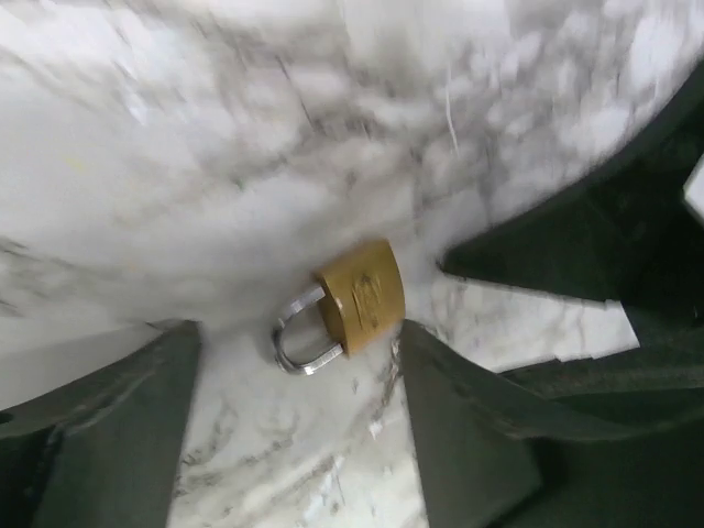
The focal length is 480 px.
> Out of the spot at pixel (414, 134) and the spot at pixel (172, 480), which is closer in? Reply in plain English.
The spot at pixel (172, 480) is nearer the lens.
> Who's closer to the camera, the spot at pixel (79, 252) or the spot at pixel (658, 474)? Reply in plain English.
It looks like the spot at pixel (658, 474) is nearer.
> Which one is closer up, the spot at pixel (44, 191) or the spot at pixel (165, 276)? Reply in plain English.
The spot at pixel (44, 191) is nearer.
